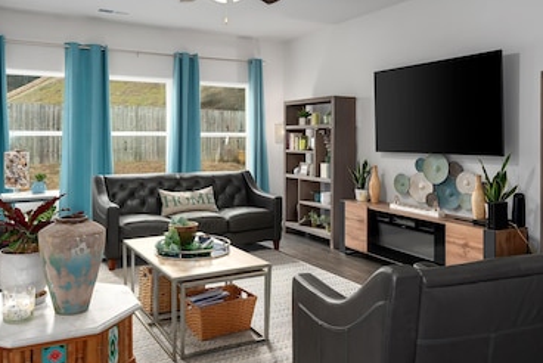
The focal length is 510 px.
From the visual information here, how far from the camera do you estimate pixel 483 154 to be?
180 inches

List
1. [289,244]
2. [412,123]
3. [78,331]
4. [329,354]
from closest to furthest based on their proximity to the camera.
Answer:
[78,331] < [329,354] < [412,123] < [289,244]

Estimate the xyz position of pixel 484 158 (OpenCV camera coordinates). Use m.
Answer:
(1.95, -0.21, 4.72)

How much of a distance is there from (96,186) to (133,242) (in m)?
1.85

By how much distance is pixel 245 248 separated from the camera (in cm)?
600

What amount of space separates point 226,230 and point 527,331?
3982 mm

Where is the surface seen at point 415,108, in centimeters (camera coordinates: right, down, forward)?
(146, -74, 520)

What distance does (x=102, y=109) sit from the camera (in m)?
6.12

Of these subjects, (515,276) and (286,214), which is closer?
(515,276)

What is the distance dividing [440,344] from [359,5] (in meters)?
4.59

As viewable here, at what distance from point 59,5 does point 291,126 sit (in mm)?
3155

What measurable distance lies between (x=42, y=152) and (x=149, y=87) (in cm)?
159

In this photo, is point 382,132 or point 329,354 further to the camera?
point 382,132

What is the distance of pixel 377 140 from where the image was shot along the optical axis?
5.80 meters

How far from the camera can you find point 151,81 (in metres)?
6.67

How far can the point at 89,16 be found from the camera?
19.8 ft

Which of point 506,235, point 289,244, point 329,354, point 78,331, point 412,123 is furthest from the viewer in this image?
point 289,244

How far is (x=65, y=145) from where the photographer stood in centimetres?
599

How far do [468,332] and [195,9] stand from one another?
4.83 meters

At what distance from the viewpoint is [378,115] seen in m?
5.70

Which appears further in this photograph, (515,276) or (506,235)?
(506,235)

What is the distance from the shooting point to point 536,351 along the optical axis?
73.0 inches

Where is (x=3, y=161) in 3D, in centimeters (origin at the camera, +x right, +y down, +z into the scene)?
(-295, -22, 557)
